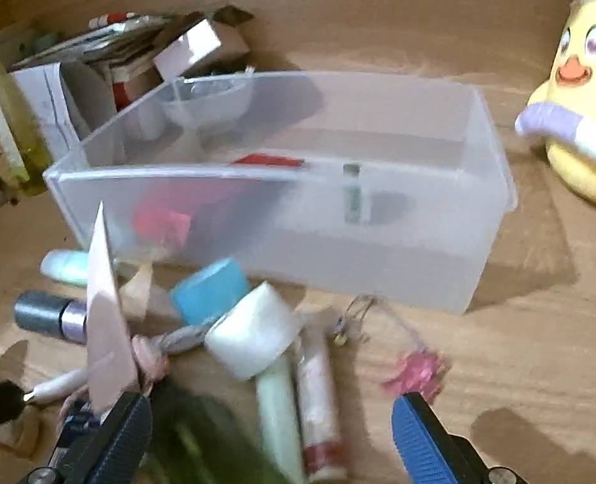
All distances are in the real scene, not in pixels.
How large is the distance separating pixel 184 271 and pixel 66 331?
8.2 cm

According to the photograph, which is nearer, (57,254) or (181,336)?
(181,336)

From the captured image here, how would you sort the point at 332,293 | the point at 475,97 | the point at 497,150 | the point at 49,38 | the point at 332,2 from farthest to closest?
1. the point at 49,38
2. the point at 332,2
3. the point at 475,97
4. the point at 332,293
5. the point at 497,150

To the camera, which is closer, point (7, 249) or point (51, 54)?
point (7, 249)

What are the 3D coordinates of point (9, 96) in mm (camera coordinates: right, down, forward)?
(-286, -163, 302)

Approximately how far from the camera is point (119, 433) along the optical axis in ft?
0.257

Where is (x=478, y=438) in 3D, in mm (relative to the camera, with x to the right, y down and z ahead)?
(80, 81, 141)

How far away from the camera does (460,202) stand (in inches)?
5.88

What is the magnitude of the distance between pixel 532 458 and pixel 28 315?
0.277 m

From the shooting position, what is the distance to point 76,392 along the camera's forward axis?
6.38 inches

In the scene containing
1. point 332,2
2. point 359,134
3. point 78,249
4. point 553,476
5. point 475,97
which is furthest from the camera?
point 332,2

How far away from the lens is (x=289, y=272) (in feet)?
0.703

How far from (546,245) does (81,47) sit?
41.4 centimetres

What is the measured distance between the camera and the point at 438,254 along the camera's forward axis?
0.173 metres

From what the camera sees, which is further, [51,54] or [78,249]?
[51,54]

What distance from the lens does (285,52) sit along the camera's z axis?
39.0 centimetres

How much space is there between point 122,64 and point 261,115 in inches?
6.09

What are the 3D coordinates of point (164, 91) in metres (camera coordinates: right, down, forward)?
(-0.112, -0.134, 0.310)

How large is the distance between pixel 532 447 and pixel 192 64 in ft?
1.283

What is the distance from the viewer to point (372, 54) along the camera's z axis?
368mm

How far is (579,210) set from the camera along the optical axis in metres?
0.255

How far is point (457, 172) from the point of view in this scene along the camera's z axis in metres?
0.299

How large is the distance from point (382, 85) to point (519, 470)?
26.1 cm
